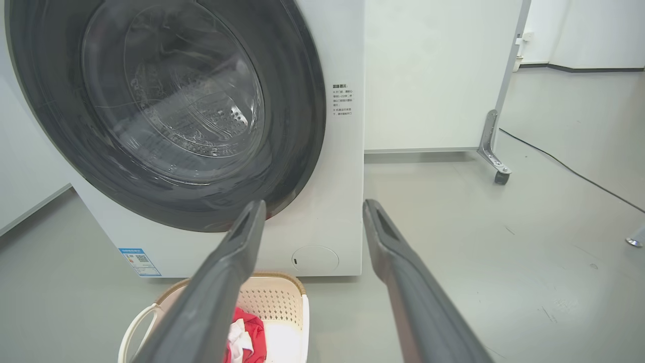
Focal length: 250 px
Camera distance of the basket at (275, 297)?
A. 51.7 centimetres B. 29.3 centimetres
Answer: A
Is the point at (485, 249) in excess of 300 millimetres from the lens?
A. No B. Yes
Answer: B
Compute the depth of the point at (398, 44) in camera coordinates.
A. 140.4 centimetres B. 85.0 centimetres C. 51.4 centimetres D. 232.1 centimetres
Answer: B
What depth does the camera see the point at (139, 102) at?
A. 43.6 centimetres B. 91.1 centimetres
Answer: A
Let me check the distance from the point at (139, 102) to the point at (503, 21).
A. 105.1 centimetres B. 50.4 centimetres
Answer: A
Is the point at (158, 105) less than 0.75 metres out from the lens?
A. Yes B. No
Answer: A
